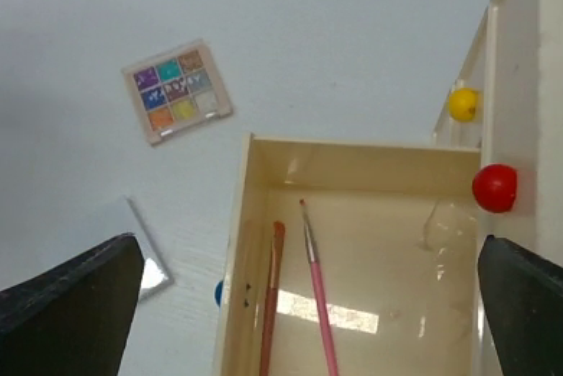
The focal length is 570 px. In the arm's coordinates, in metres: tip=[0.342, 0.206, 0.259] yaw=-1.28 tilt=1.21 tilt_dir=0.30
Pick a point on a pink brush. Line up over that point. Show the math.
Pink brush: at (321, 309)
Going straight down, the gripper lands at: (320, 318)
Offset right in the image ≈ 0.000 m
Offset up in the image ≈ 0.005 m
Image right, in the arm's axes = (cos(yaw), sin(yaw)) = (cos(-1.28), sin(-1.28)) = (0.287, -0.958)
Image up, in the arm's axes = (-sin(yaw), cos(yaw)) = (0.958, 0.287)
Move = offset right × image right + offset up × image up = 0.000 × (0.287, -0.958) + 0.005 × (0.958, 0.287) = (0.005, 0.001) m
New position = tip + move = (0.342, 0.206) + (0.005, 0.001) = (0.347, 0.207) m
Distance to move = √(0.005² + 0.001²) = 0.005 m
Lined up before moving (within 0.02 m)? 0.005 < 0.02, so yes
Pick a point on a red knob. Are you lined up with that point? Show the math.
Red knob: at (496, 186)
Going straight down, the gripper lands at: (320, 318)
Offset right in the image ≈ 0.069 m
Offset up in the image ≈ 0.036 m
Image right, in the arm's axes = (cos(yaw), sin(yaw)) = (cos(-1.28), sin(-1.28)) = (0.287, -0.958)
Image up, in the arm's axes = (-sin(yaw), cos(yaw)) = (0.958, 0.287)
Move = offset right × image right + offset up × image up = 0.069 × (0.287, -0.958) + 0.036 × (0.958, 0.287) = (0.054, -0.056) m
New position = tip + move = (0.342, 0.206) + (0.054, -0.056) = (0.396, 0.150) m
Distance to move = √(0.054² + (-0.056)²) = 0.078 m
Lined up (within 0.02 m)? 0.078 ≥ 0.02, so no
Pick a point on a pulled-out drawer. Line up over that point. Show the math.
Pulled-out drawer: at (228, 301)
Going straight down, the gripper lands at: (320, 318)
Offset right in the image ≈ -0.040 m
Offset up in the image ≈ -0.001 m
Image right, in the arm's axes = (cos(yaw), sin(yaw)) = (cos(-1.28), sin(-1.28)) = (0.287, -0.958)
Image up, in the arm's axes = (-sin(yaw), cos(yaw)) = (0.958, 0.287)
Move = offset right × image right + offset up × image up = -0.040 × (0.287, -0.958) + (-0.001) × (0.958, 0.287) = (-0.012, 0.038) m
New position = tip + move = (0.342, 0.206) + (-0.012, 0.038) = (0.330, 0.244) m
Distance to move = √((-0.012)² + 0.038²) = 0.040 m
Lined up before moving (within 0.02 m)? 0.040 ≥ 0.02, so no
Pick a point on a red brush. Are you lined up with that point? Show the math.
Red brush: at (268, 323)
Going straight down, the gripper lands at: (320, 318)
Offset right in the image ≈ -0.029 m
Offset up in the image ≈ -0.003 m
Image right, in the arm's axes = (cos(yaw), sin(yaw)) = (cos(-1.28), sin(-1.28)) = (0.287, -0.958)
Image up, in the arm's axes = (-sin(yaw), cos(yaw)) = (0.958, 0.287)
Move = offset right × image right + offset up × image up = -0.029 × (0.287, -0.958) + (-0.003) × (0.958, 0.287) = (-0.011, 0.027) m
New position = tip + move = (0.342, 0.206) + (-0.011, 0.027) = (0.331, 0.233) m
Distance to move = √((-0.011)² + 0.027²) = 0.029 m
Lined up (within 0.02 m)? 0.029 ≥ 0.02, so no
